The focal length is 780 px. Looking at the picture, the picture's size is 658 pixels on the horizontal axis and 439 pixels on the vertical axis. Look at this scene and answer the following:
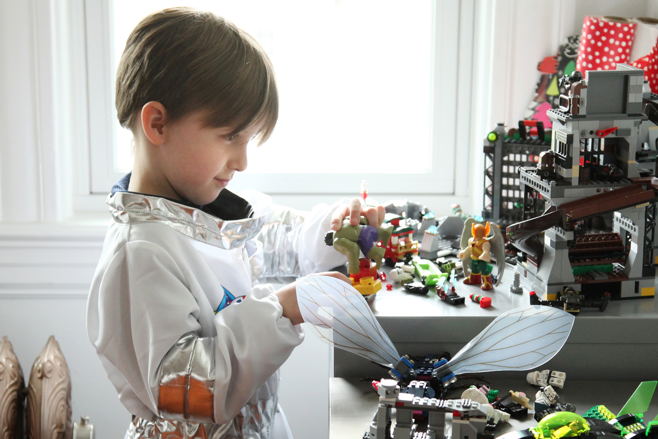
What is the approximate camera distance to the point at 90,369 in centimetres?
155

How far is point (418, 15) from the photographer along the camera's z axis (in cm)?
160

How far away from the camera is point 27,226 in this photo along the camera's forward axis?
1.48 metres

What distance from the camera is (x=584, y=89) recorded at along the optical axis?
93cm

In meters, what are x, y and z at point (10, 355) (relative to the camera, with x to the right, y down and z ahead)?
(-0.57, 0.24, 1.38)

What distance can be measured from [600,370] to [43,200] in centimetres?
105

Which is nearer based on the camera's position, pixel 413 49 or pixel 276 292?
pixel 276 292

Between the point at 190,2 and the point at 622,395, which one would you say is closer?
the point at 622,395

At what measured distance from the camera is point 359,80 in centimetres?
162

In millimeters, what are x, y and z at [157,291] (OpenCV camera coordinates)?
(-194, 81, 877)

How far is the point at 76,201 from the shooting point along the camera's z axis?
62.2 inches

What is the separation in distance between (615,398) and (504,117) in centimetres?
70

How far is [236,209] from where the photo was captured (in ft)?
3.64

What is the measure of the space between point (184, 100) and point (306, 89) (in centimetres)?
71

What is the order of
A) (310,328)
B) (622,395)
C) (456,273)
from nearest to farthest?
(622,395) < (456,273) < (310,328)

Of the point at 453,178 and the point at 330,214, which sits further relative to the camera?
the point at 453,178

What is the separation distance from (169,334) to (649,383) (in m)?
0.51

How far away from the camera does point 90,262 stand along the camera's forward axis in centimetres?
149

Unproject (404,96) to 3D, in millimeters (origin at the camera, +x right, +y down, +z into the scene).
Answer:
(157, -256, 1633)

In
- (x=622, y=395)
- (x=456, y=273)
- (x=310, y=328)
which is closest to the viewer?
(x=622, y=395)

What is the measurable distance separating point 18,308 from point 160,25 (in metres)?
0.81

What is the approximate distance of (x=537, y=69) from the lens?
144 cm

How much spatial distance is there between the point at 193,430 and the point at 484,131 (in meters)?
0.83
